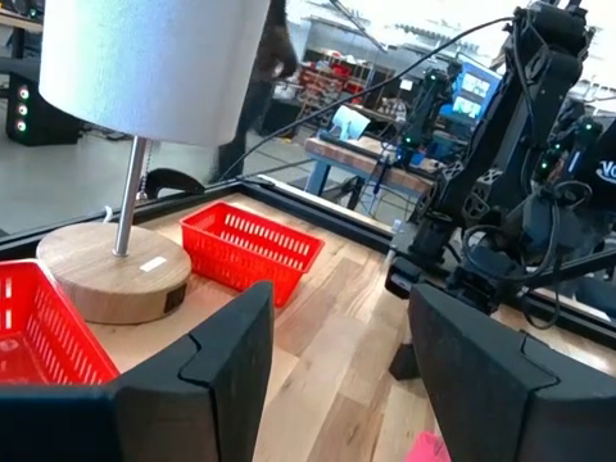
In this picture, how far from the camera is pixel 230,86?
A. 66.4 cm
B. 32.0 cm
B.
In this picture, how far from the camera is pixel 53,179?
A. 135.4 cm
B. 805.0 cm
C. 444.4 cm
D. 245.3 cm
D.
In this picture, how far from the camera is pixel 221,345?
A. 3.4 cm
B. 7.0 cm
B.
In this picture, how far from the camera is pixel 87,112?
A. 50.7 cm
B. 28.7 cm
B.
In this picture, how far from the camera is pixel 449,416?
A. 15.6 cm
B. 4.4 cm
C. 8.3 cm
C.
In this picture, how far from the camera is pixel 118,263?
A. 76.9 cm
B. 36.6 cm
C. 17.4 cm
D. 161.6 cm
B.
